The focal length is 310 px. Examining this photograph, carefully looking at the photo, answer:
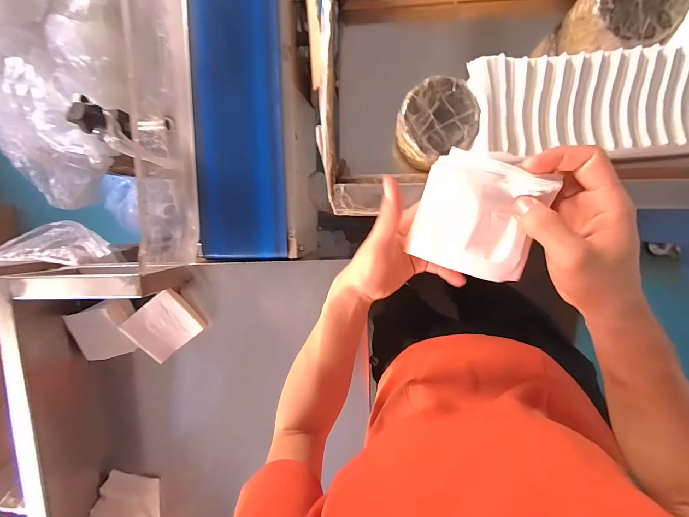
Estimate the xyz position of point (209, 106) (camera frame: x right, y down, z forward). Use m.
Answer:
(-0.206, -0.233, 0.469)

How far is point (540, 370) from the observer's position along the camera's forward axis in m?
0.383

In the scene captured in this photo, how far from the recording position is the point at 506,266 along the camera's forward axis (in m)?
0.265

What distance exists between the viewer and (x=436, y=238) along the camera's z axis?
271 mm

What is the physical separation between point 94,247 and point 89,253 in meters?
0.015

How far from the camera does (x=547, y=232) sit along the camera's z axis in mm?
223

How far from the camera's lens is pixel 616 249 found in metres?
0.215

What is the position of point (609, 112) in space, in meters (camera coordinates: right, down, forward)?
(0.261, -0.144, 0.303)

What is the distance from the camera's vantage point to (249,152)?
1.569ft

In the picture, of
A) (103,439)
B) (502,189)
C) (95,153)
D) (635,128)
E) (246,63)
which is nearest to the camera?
(502,189)

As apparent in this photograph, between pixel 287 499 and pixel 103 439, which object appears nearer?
pixel 287 499

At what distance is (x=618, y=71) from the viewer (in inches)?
11.72

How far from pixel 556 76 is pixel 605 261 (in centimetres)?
20.2

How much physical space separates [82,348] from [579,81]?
78.8 centimetres

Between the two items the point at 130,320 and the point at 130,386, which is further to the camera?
the point at 130,386

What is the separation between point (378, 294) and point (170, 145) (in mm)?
373

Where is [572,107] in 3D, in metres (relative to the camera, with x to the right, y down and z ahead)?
(0.226, -0.150, 0.304)

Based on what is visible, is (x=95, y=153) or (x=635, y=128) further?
(x=95, y=153)

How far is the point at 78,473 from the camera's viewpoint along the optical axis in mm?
522

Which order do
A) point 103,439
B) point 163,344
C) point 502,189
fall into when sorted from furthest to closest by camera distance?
point 103,439, point 163,344, point 502,189

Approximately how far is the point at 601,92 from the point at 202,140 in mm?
503

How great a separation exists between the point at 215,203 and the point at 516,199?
42.4cm

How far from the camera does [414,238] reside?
0.920 feet
